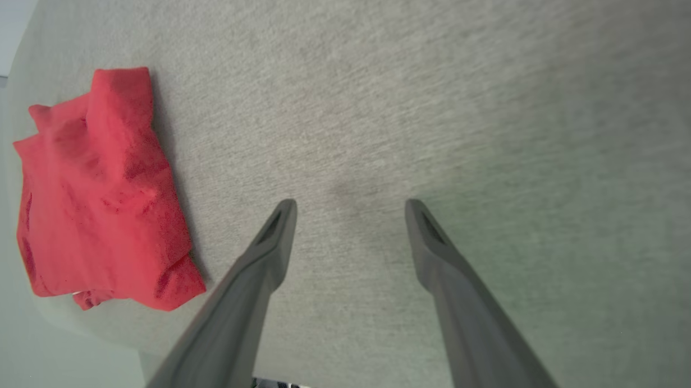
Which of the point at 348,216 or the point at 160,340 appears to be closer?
the point at 348,216

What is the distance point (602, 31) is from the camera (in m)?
0.076

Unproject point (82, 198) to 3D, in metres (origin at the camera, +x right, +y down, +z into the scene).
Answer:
(-0.175, 0.003, 0.177)

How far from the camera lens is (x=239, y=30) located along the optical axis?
13.6 centimetres

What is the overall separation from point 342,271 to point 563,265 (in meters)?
0.087

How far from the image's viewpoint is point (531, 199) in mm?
92

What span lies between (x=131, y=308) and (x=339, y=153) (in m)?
0.286

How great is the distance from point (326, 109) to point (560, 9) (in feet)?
0.286

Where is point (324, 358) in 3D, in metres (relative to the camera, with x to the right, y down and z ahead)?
(-0.011, 0.089, 0.147)

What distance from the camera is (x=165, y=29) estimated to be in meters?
0.164

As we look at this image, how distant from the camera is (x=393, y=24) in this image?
103 millimetres

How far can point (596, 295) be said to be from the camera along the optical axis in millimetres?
87

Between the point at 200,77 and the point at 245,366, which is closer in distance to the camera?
the point at 245,366

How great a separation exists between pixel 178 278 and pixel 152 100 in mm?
115

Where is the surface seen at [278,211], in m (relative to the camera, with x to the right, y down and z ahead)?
(-0.024, 0.006, 0.098)

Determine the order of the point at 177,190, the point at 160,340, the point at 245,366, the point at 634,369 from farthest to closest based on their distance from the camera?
the point at 160,340 > the point at 177,190 > the point at 634,369 > the point at 245,366

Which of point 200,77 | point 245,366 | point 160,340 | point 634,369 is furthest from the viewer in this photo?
point 160,340

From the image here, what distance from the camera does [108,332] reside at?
314mm

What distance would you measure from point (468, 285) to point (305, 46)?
114 mm

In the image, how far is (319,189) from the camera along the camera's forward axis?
129mm

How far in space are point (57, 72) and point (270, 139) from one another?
1.013ft

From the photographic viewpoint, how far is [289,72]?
0.126 m

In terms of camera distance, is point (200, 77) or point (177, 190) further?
point (177, 190)
